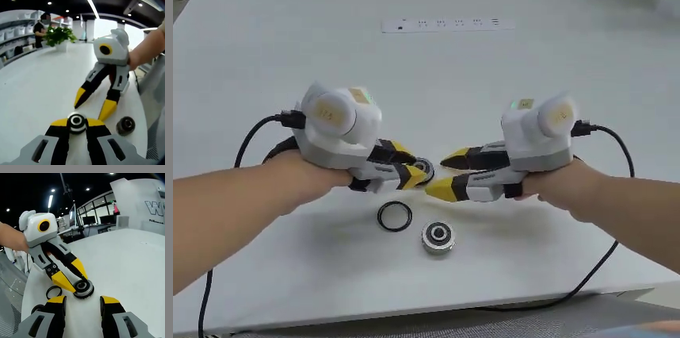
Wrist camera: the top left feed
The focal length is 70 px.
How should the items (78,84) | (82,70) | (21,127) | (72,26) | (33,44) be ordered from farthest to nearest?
(72,26) > (33,44) > (82,70) > (78,84) > (21,127)

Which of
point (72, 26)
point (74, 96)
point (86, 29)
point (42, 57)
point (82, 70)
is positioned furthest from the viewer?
point (72, 26)

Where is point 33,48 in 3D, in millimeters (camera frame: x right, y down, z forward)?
(-1699, -1256, 1962)

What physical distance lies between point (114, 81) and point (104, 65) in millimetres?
51

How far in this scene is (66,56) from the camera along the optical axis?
1.739 feet

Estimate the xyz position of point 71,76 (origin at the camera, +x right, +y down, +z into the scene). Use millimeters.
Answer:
(-43, -23, 281)

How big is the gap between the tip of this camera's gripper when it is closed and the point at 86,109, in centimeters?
5.0

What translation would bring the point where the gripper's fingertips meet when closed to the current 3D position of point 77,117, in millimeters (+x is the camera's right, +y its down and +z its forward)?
(-1, 2, 8)

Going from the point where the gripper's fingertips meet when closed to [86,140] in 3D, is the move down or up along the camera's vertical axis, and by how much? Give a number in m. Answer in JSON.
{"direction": "down", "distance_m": 0.042}

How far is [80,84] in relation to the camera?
0.240 m

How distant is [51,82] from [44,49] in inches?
44.34

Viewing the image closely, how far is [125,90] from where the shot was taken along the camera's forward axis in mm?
119

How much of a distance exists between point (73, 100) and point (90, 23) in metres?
5.651

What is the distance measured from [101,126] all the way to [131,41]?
18.016ft

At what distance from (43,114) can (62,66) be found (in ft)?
0.905

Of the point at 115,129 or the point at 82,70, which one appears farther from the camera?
the point at 82,70

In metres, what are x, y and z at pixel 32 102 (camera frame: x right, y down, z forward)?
(-0.138, 0.055, 0.162)

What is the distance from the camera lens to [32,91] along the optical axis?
0.651 ft

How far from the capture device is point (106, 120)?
0.138 m

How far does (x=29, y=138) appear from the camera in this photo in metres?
0.084

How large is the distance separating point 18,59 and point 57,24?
316.0 centimetres

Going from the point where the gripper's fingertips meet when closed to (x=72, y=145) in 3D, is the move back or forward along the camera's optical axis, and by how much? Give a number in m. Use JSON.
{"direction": "back", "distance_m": 0.022}

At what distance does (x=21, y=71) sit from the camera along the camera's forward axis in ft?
1.099

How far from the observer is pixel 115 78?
0.452 ft

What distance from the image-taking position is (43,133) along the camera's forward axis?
102mm

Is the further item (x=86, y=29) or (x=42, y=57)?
(x=86, y=29)

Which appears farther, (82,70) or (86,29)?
(86,29)
